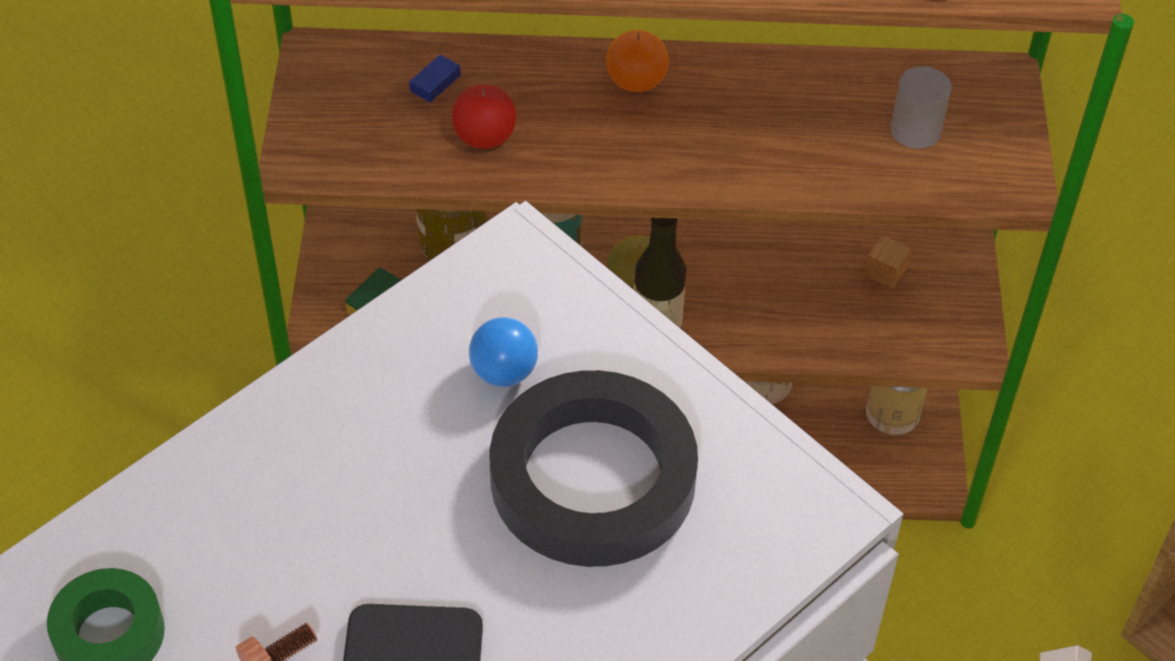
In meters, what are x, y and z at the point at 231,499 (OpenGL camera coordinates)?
(-0.196, -0.093, -1.102)

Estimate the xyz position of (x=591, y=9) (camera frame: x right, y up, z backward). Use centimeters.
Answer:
(0.4, 31.4, -195.5)

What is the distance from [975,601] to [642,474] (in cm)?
157.5

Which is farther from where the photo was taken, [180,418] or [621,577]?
[180,418]

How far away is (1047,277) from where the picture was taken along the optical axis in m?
2.239

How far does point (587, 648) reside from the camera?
104.9cm

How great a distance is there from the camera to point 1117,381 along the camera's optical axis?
110.73 inches

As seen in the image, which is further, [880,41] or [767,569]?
[880,41]

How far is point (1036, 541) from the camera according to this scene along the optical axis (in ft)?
8.694

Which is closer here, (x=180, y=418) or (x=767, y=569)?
(x=767, y=569)

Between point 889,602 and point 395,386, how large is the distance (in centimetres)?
155.8

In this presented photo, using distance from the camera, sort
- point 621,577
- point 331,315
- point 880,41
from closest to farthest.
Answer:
point 621,577, point 331,315, point 880,41

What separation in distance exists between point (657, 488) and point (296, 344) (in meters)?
1.411

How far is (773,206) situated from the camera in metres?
2.186

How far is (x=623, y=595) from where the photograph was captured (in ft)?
3.506

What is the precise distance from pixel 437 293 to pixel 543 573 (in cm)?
20.3

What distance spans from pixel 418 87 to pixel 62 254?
0.889 metres

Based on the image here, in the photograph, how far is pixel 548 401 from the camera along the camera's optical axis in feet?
3.662

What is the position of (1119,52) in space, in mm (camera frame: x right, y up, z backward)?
(522, 273, -1961)

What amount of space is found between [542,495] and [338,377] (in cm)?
15.4

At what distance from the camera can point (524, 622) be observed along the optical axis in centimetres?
105.8

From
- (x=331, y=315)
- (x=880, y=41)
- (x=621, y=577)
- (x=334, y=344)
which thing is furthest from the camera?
(x=880, y=41)

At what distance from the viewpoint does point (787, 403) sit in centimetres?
275.8
